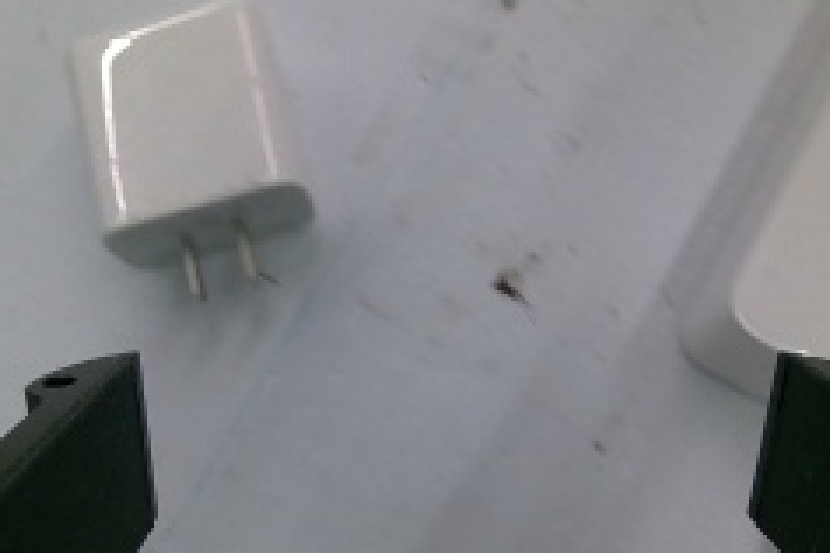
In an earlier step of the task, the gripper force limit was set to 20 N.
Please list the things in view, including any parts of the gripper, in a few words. White charger, rounded white object, two dark gripper jaws
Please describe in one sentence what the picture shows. A white two-pronged charger lies on a pale, smudged surface, with part of a rounded white object at the right and two dark gripper jaws at the lower corners.
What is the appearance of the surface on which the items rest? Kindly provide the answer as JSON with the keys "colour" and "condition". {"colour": "pale bluish grey", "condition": "marked with dark specks and smudges"}
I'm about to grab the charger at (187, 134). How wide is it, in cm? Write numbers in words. Four centimetres.
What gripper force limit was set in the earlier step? 20 N
